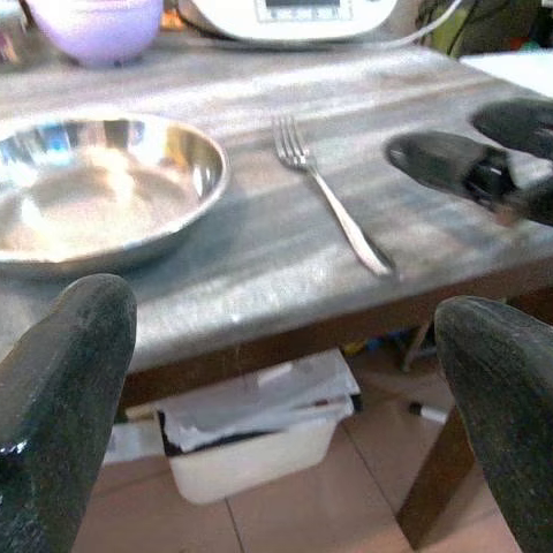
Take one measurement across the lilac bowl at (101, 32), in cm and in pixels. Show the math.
Real size ~ 11.6 cm
Edges: (43, 32), (157, 32)
Size in pixels = 157 - 43 = 114 px
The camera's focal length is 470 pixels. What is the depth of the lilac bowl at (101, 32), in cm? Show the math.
Distance from the camera = focal length * real size / size in pixels = 470 * 11.6 / 114 = 47.8 cm
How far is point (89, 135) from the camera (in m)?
0.30
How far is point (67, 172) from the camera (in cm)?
29.1
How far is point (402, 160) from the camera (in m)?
0.27
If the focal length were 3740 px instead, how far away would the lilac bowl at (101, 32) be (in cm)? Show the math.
Distance from the camera = focal length * real size / size in pixels = 3740 * 11.6 / 114 = 380.6 cm
